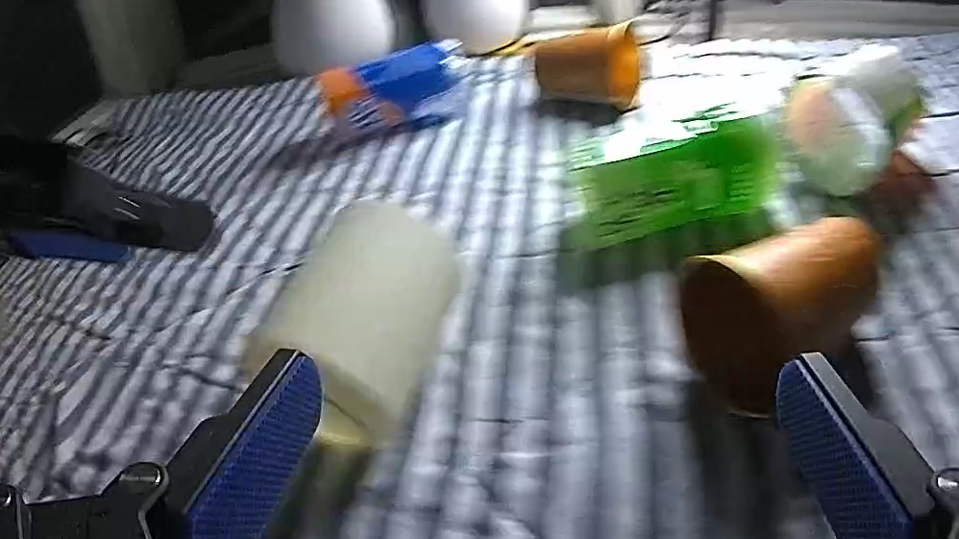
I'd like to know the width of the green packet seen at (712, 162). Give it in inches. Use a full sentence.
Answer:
A gripper closing on the green packet seen at (712, 162) needs an opening of about 2.4 in.
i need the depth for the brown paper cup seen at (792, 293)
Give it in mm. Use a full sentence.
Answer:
The brown paper cup seen at (792, 293) is at a depth of 211 mm.
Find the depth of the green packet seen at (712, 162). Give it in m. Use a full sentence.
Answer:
From the lens, the green packet seen at (712, 162) is about 0.330 m away.
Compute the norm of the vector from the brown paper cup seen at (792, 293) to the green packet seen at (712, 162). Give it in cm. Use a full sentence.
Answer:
As the crow flies, the brown paper cup seen at (792, 293) to the green packet seen at (712, 162) is 13.1 cm.
